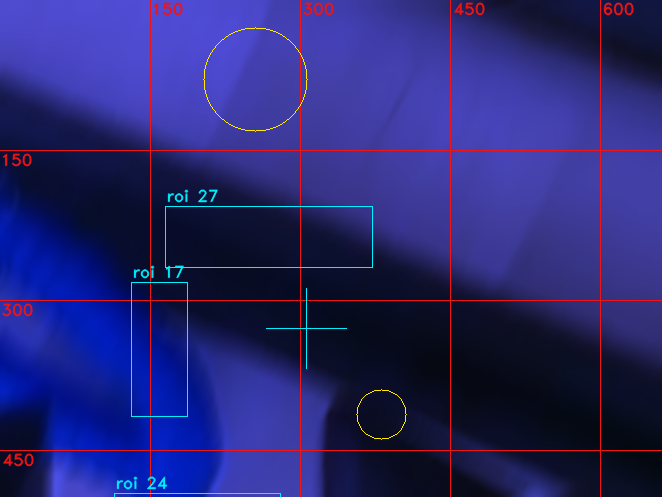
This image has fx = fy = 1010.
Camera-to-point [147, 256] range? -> Roughly 5.3 inches
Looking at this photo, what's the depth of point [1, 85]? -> Roughly 5.2 inches
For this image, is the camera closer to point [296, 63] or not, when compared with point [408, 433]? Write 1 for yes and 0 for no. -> 0
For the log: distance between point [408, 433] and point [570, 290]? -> Roughly 2.6 inches
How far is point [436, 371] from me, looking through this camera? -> Roughly 5.5 inches
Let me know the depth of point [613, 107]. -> Roughly 5.8 inches
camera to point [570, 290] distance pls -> Roughly 5.9 inches
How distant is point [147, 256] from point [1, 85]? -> Roughly 1.2 inches
